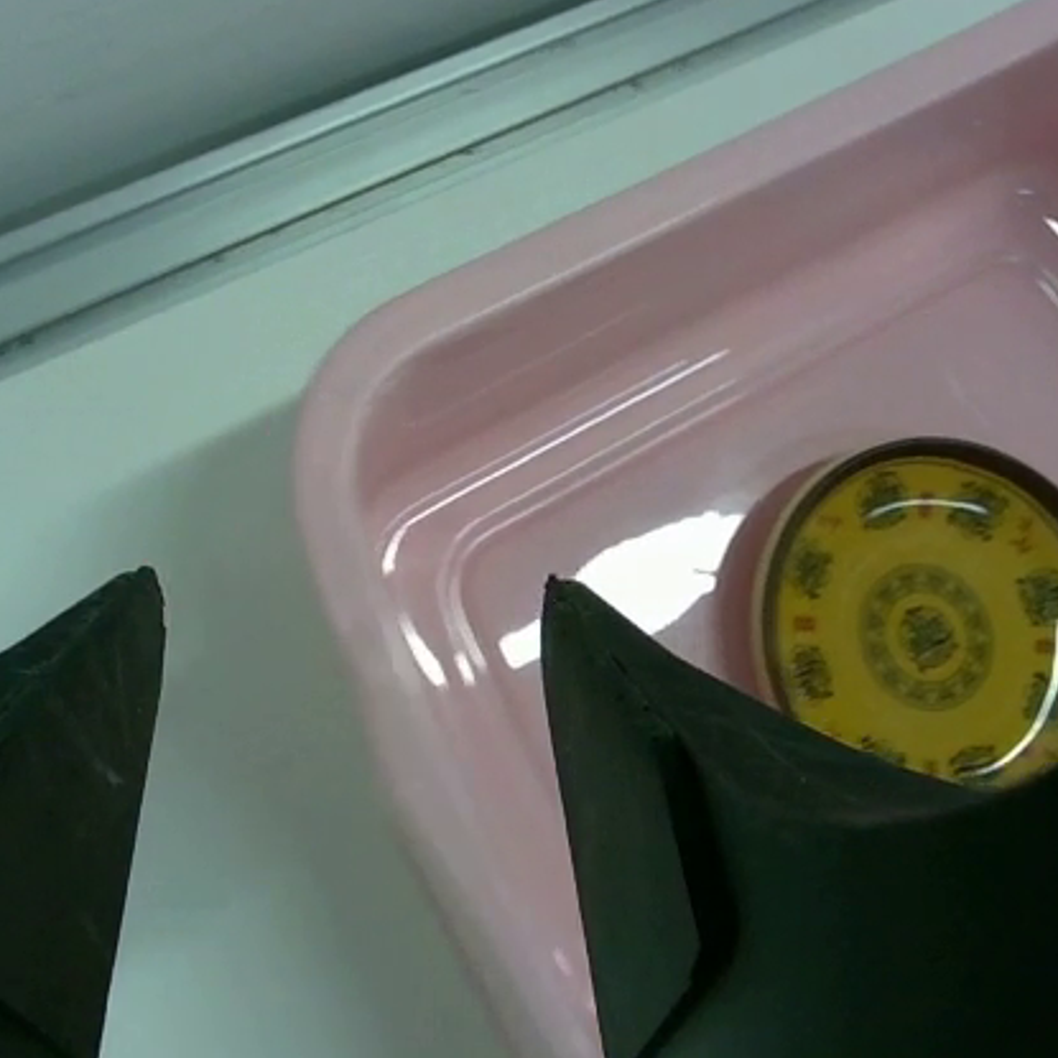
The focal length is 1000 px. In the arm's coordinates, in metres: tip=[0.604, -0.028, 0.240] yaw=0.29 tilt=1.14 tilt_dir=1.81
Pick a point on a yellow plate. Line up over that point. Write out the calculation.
Yellow plate: pixel (944, 623)
Spot straight below the gripper: (336, 649)
Gap right in the image ≈ 0.233 m
Gap up in the image ≈ 0.022 m
Image right, in the arm's axes = (cos(yaw), sin(yaw)) = (cos(0.29), sin(0.29)) = (0.958, 0.286)
Image up, in the arm's axes = (-sin(yaw), cos(yaw)) = (-0.286, 0.958)
Move = gap right · image right + gap up · image up = 0.233 · (0.958, 0.286) + 0.022 · (-0.286, 0.958) = (0.217, 0.088) m
Goal = tip + move = (0.604, -0.028) + (0.217, 0.088) = (0.821, 0.060) m
Length of the move = √(0.217² + 0.088²) = 0.234 m
Lined up already (within 0.02 m)? 0.234 ≥ 0.02, so no
